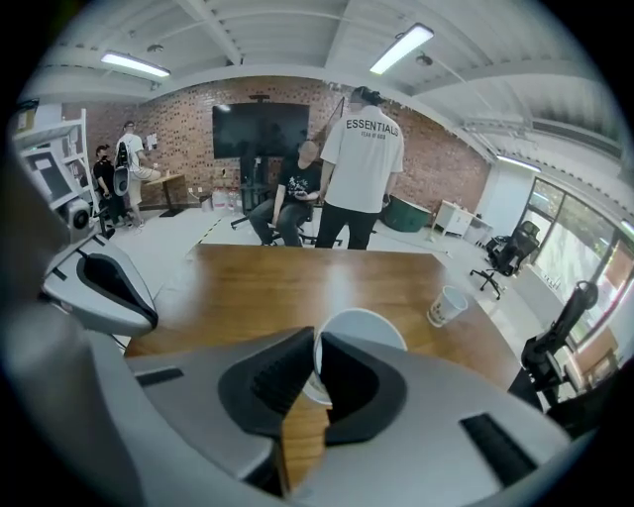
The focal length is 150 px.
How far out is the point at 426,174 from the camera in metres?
2.696

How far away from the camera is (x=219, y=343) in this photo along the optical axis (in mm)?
223

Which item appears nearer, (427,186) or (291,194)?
(291,194)

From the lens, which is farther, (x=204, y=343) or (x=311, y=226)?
(x=311, y=226)

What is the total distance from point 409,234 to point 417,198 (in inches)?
40.12

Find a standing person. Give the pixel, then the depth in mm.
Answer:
[369, 169], 863 mm

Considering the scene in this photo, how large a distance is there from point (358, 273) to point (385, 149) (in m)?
0.851

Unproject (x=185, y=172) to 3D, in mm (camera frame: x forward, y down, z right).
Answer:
(2224, -1567, -2580)

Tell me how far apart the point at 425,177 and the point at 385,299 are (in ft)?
12.353

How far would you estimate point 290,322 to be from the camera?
287 millimetres

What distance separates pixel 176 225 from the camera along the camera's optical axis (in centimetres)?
197.6

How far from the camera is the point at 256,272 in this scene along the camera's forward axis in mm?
390

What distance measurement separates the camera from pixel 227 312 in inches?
11.00

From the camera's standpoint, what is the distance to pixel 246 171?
2.094 metres

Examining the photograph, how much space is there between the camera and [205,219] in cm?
225.3

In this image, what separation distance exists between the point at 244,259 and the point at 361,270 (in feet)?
1.181

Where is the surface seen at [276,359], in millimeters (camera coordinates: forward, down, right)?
(76, 65, -23)

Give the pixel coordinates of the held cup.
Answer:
[366, 330]

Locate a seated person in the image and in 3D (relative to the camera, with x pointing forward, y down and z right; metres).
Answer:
(298, 193), at (1.466, -0.589, -0.166)

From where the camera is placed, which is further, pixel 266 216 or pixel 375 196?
pixel 266 216
